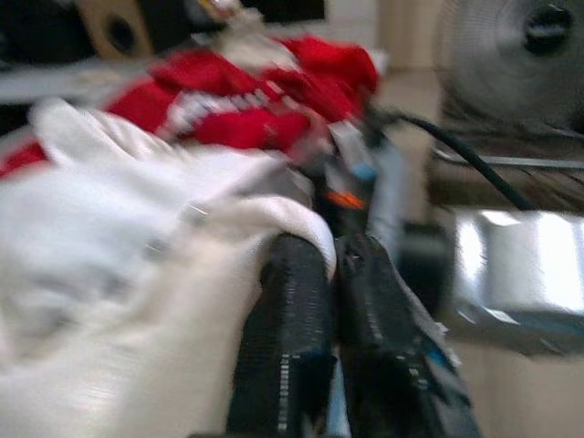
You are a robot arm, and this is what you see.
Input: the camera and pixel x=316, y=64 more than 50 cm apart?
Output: yes
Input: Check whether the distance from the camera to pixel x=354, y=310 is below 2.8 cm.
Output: no
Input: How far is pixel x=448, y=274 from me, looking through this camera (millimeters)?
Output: Looks like 168 mm.
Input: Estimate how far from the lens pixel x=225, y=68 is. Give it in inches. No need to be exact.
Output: It's about 24 in away.
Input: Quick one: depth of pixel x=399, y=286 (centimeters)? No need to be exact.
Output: It's roughly 7 cm from the lens.
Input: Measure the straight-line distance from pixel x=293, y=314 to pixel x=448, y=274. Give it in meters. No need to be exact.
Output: My estimate is 0.13 m.
